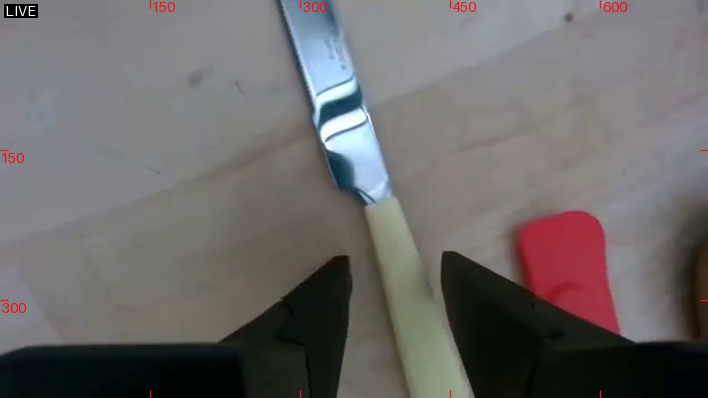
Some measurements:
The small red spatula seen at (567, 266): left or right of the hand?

Right

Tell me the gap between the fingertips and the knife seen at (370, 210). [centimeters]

Roughly 1.8 centimetres

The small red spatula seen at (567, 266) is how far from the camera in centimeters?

Roughly 11.3 centimetres

